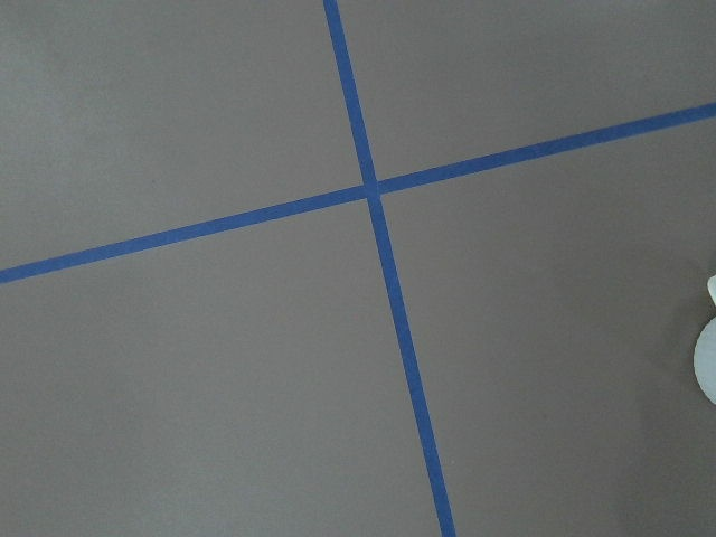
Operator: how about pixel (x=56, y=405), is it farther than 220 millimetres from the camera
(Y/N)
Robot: Y
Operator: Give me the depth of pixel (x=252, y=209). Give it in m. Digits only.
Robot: 0.382
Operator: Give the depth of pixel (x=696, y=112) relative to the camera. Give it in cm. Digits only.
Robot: 36.0
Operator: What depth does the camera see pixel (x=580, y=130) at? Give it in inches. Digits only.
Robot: 14.4
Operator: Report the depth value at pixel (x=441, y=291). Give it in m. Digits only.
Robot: 0.370
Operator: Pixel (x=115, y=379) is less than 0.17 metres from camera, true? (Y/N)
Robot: N
